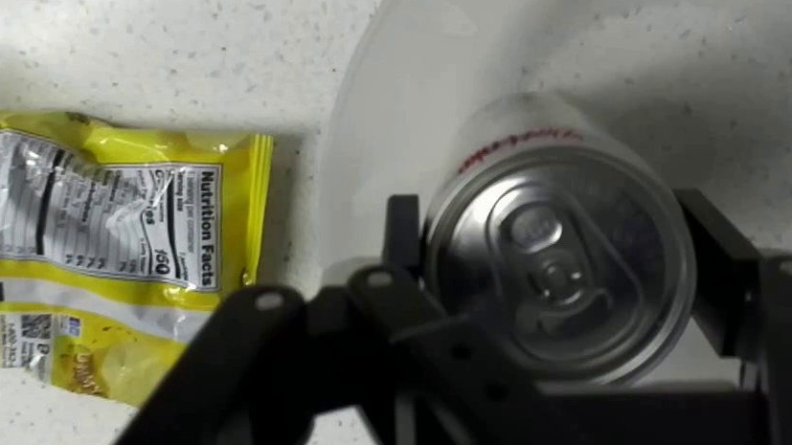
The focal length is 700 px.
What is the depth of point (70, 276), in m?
0.241
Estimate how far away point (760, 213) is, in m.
0.252
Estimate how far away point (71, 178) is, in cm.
24.0
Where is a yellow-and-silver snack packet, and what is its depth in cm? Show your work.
Pixel: (55, 231)
Edge pixels: (16, 367), (60, 113)
Size in the image = sqrt((60 - 16)**2 + (367 - 113)**2) = 258 px
Physical size ~ 9.5 cm
Distance from the camera = focal length * physical size / size in the image = 700 * 9.5 / 258 = 25.8 cm
